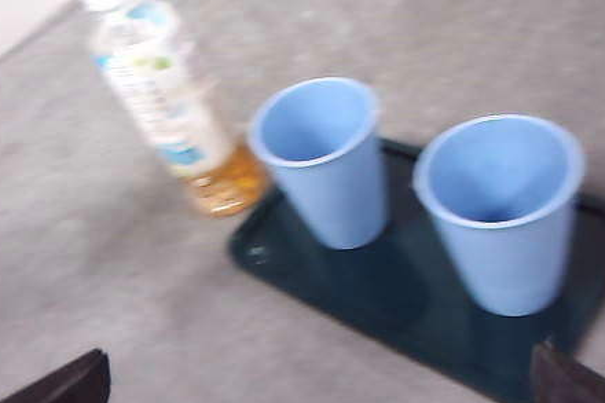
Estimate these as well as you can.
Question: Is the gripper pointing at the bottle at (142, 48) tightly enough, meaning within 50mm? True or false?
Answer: False

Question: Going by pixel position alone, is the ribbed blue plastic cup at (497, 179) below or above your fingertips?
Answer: Above

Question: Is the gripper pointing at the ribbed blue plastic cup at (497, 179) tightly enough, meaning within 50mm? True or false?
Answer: False

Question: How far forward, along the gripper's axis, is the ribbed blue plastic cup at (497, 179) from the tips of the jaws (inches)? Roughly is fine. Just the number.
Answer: 10

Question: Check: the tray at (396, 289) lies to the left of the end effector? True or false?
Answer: False

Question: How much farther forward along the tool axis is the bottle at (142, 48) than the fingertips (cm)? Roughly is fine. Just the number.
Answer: 33

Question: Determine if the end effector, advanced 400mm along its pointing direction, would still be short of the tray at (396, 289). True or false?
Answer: False

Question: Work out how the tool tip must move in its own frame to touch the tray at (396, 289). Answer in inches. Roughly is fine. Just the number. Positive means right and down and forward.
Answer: 2, 5, 11

